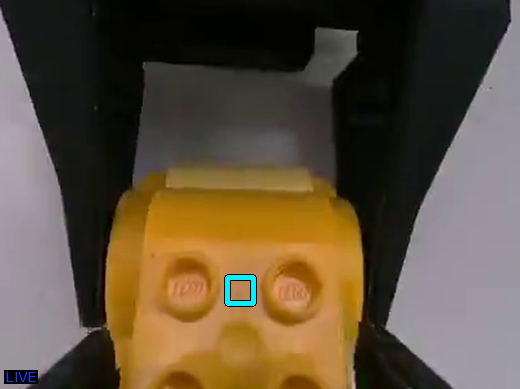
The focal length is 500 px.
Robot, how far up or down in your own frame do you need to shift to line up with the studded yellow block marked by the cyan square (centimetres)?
Up by 1.7 centimetres.
